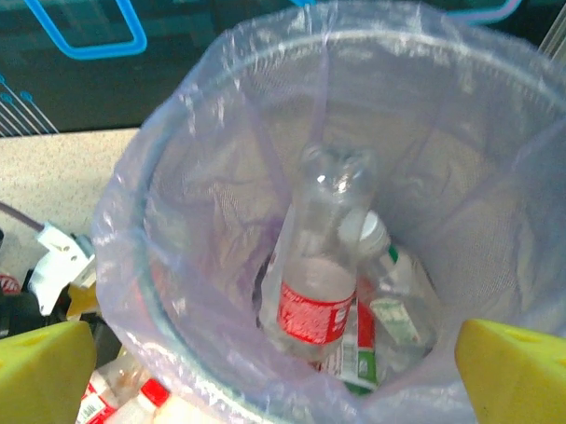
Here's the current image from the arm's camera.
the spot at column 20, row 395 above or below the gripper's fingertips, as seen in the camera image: Below
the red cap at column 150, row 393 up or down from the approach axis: Down
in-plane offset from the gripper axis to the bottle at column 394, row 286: Right by 12 cm / down by 15 cm
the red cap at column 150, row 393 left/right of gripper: Left
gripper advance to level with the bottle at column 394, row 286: 20 cm
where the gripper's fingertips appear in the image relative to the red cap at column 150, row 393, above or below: Above
